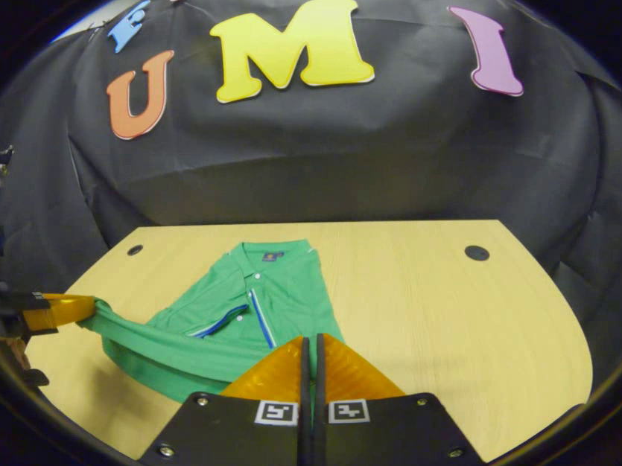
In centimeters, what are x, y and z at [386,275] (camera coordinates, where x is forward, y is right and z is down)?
(37.3, 12.3, 7.8)

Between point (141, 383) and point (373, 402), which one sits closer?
point (373, 402)

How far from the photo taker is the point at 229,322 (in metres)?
0.313

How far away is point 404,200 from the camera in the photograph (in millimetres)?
504

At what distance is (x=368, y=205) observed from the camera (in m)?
0.527

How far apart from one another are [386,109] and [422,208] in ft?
0.854

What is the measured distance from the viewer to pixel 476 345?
8.62 inches

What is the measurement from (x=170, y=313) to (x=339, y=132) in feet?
1.625

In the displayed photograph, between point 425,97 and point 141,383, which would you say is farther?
point 425,97

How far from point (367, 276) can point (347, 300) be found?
0.063 metres

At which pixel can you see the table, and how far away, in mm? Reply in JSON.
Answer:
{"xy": [466, 321], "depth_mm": 258}

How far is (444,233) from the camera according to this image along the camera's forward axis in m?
0.449

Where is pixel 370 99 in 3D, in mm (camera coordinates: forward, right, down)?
(399, 118, -304)

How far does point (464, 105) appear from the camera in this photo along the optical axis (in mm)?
350

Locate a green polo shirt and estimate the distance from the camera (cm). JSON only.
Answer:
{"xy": [261, 298], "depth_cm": 34.6}

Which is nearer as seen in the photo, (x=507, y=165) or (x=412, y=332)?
(x=412, y=332)

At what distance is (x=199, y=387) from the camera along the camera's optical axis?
0.602 ft

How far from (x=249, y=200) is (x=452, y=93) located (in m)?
0.548

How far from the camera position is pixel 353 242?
1.547 feet
